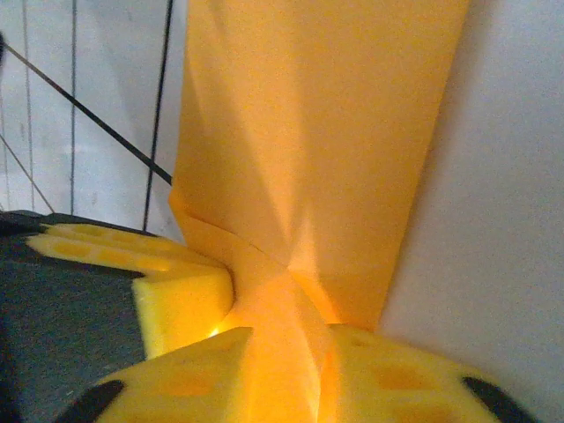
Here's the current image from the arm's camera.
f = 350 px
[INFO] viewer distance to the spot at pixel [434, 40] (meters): 0.071
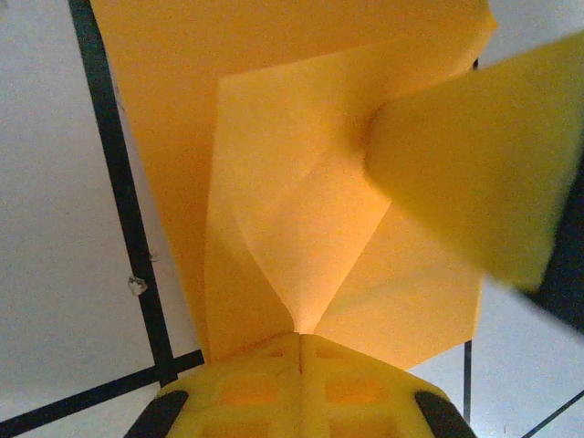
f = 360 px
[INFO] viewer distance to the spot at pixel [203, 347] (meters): 0.082
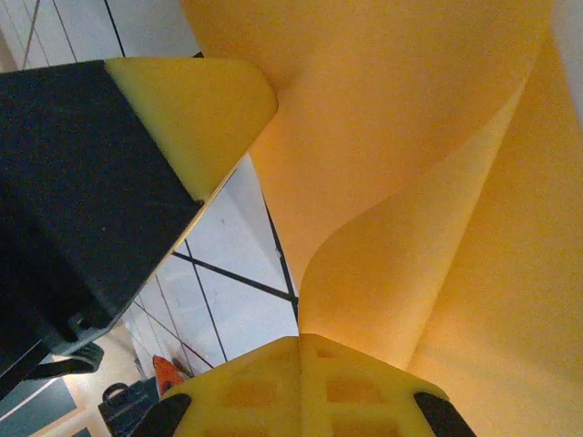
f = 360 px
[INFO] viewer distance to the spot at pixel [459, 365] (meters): 0.097
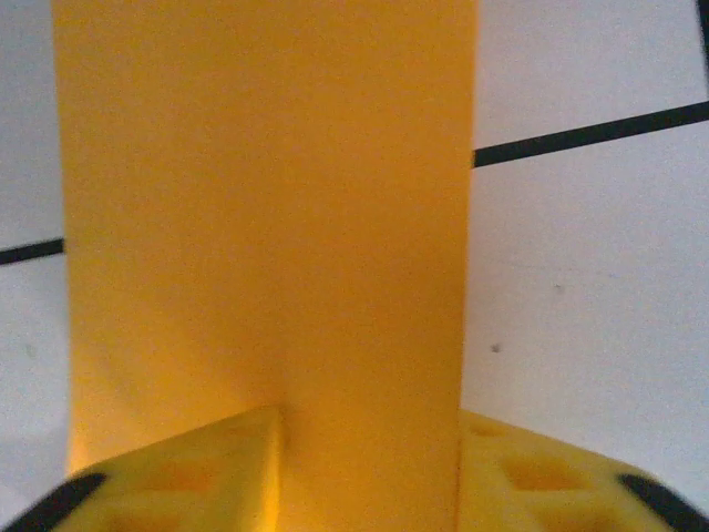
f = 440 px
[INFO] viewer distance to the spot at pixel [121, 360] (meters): 0.105
